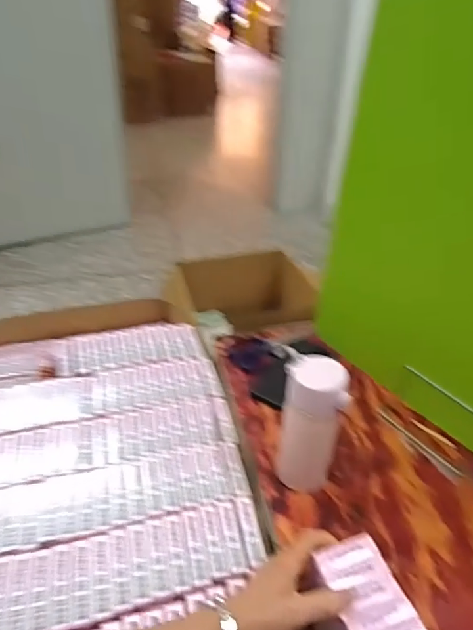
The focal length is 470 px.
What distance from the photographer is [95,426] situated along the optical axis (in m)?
0.697

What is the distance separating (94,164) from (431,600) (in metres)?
2.152

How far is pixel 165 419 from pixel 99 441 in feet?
0.328

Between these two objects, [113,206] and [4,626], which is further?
[113,206]

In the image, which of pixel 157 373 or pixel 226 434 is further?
pixel 157 373

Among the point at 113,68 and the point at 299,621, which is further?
the point at 113,68

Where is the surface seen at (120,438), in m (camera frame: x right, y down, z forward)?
(-0.168, 0.179, 0.685)

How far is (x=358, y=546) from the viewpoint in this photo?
1.555ft

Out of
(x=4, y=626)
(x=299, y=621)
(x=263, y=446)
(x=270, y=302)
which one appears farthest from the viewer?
(x=270, y=302)

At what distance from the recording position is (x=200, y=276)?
1479mm

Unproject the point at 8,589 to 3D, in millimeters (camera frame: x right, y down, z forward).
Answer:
(-244, 294, 505)

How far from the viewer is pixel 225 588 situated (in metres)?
0.518

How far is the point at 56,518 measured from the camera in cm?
57.1

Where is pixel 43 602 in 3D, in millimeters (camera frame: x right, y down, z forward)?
(-203, 303, 496)

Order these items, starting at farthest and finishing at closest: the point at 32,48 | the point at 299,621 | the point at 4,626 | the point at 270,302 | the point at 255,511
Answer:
the point at 32,48 → the point at 270,302 → the point at 255,511 → the point at 4,626 → the point at 299,621

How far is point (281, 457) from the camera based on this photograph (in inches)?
24.93

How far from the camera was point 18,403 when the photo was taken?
28.43 inches

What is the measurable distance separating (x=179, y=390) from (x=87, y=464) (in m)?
0.178

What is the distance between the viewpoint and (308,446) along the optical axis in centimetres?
58.9

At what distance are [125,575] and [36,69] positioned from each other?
209.8cm

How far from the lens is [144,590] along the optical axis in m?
0.514

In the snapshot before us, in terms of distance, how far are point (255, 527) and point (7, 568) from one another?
0.282 metres

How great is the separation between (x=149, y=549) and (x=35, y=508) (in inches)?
6.13
